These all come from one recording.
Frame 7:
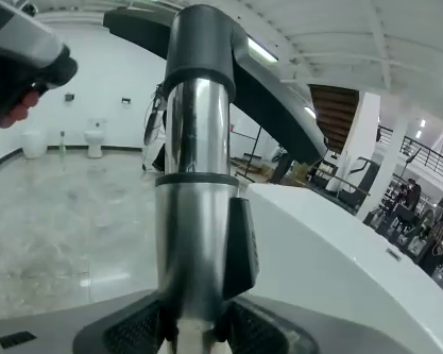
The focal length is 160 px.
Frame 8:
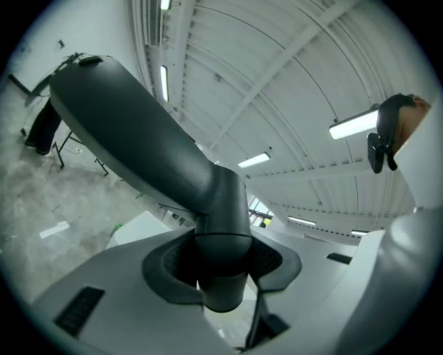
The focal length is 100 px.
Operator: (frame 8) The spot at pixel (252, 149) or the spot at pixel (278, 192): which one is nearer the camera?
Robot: spot at pixel (252, 149)
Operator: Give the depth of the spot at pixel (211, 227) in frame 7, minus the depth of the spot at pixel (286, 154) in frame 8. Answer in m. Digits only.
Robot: -2.12
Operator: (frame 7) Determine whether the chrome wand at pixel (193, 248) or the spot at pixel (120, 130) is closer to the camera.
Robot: chrome wand at pixel (193, 248)
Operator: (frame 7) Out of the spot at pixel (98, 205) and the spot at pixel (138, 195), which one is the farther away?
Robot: spot at pixel (138, 195)
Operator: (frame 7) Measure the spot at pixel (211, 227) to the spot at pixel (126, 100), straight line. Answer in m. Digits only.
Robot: 3.85
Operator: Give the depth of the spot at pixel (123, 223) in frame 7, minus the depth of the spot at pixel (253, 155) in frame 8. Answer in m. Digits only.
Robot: -2.01
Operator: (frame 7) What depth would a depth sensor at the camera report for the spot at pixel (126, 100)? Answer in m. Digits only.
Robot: 2.96
